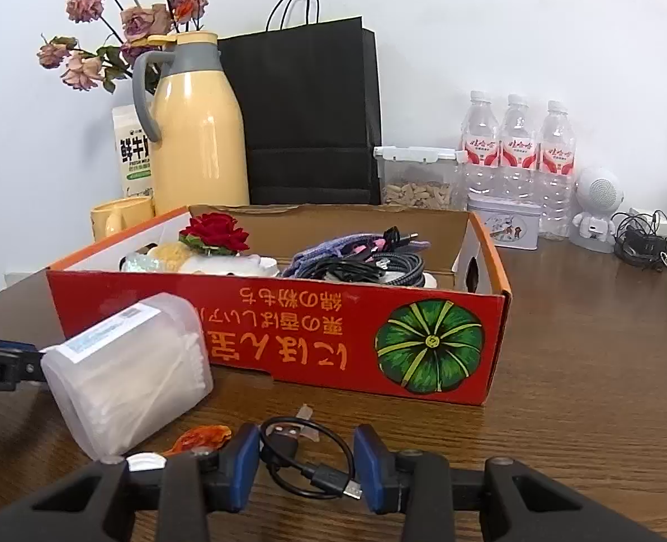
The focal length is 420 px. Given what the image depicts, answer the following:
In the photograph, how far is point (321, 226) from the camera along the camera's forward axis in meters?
0.456

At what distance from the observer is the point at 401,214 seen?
43.1cm

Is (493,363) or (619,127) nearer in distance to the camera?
(493,363)

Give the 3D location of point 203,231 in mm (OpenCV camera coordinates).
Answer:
(-105, -34, 330)

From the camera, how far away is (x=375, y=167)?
615 mm

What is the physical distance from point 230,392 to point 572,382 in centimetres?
23.2

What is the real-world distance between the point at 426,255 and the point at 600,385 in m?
0.234

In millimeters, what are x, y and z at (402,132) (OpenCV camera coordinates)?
(120, -239, 685)

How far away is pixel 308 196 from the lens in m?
0.642

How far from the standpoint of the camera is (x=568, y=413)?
21.7 centimetres

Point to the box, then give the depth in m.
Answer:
(283, 340), 0.242 m

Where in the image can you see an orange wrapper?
[199, 438]

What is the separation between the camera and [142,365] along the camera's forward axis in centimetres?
19.1

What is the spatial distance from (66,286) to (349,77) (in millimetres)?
472

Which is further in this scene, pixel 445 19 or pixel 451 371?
pixel 445 19

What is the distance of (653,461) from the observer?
168mm

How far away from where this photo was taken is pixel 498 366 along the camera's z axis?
0.271 metres

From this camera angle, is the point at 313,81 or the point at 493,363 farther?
the point at 313,81

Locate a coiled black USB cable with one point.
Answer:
[309, 457]

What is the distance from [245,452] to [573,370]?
0.843 ft
